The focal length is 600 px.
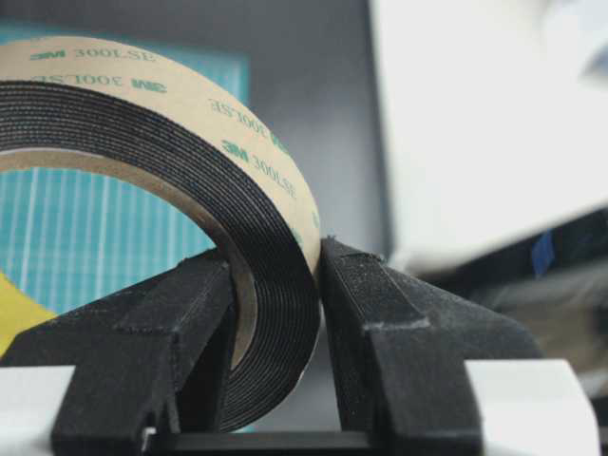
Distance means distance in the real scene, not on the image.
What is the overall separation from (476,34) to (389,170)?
201 millimetres

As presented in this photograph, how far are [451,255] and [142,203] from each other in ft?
0.89

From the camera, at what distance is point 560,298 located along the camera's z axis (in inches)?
12.89

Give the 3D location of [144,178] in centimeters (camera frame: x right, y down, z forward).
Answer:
(-3.0, -0.9, 12.2)

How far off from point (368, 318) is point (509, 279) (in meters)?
0.29

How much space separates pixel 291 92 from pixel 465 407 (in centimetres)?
48.1

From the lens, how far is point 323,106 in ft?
1.79

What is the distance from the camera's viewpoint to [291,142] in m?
0.52

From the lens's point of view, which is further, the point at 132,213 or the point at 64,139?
the point at 132,213

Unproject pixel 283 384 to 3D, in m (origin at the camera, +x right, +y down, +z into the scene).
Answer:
(-0.002, 0.041, 0.157)

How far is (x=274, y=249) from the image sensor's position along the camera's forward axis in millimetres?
132

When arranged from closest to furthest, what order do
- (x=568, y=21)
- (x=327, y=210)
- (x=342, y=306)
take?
(x=342, y=306) → (x=327, y=210) → (x=568, y=21)

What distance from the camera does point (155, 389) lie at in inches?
3.48

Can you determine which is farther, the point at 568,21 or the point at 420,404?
the point at 568,21

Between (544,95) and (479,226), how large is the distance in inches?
7.21

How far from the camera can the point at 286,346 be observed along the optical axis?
0.15 metres

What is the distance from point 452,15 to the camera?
2.057ft

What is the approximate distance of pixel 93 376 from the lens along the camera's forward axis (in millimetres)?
88

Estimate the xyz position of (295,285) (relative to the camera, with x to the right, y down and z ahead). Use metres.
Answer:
(0.001, 0.014, 0.139)

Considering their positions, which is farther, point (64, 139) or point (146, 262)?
point (146, 262)

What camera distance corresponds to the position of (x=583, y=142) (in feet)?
2.07

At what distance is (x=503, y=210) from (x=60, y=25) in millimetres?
425

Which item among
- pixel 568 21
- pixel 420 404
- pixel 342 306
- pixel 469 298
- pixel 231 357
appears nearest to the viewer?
pixel 420 404
